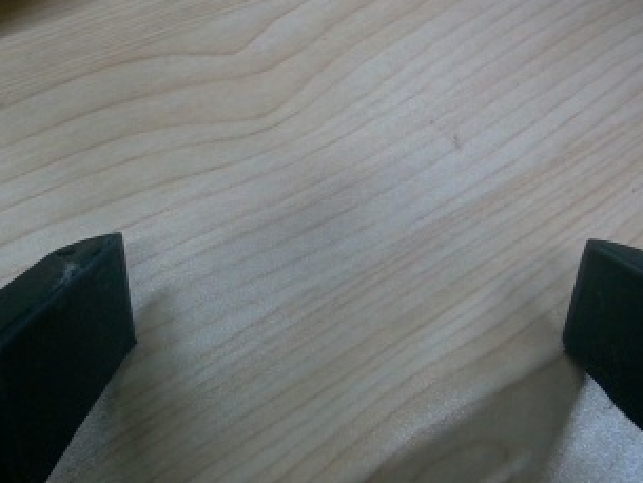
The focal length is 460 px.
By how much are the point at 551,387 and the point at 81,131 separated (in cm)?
12.6

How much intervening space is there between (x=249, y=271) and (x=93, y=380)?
0.040 meters

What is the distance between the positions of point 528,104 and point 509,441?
8.7 cm

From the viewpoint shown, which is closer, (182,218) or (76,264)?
(76,264)

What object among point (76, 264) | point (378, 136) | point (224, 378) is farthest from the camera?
point (378, 136)

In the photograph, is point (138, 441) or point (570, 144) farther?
point (570, 144)

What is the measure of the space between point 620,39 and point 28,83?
0.172m

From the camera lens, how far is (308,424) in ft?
0.294

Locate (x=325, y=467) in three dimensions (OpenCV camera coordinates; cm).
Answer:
(0.1, 4.3, 8.6)

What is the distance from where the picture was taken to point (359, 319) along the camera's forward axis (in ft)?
0.325

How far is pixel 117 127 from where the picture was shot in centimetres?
11.8

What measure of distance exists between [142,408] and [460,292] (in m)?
0.071

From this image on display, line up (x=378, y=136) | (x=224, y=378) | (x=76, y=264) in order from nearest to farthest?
(x=76, y=264) < (x=224, y=378) < (x=378, y=136)

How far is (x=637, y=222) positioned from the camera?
111 millimetres

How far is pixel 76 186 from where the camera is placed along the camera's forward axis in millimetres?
110

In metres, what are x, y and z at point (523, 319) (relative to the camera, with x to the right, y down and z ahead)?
(0.044, 0.017, 0.100)

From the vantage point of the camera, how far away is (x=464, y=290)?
103mm

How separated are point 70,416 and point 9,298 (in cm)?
2.0

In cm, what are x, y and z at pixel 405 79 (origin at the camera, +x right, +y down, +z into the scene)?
(2.3, -4.5, 12.8)

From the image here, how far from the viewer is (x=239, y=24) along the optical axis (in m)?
0.136

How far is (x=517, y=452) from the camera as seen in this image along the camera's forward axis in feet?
0.292

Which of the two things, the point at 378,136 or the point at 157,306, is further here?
the point at 378,136

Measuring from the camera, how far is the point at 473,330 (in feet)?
0.324
